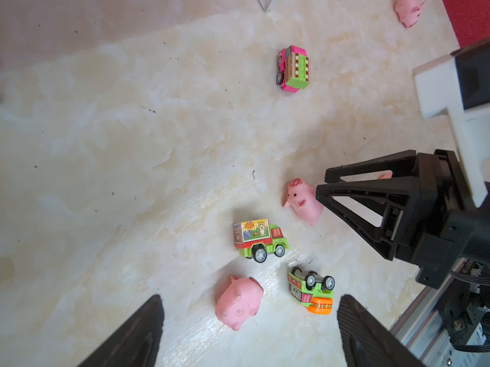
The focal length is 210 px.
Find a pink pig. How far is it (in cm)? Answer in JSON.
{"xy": [239, 302], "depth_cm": 18.5}
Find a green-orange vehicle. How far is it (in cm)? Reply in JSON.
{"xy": [260, 239], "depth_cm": 20.0}
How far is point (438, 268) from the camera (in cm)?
14.7
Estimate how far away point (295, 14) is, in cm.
28.2
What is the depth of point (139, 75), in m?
0.205
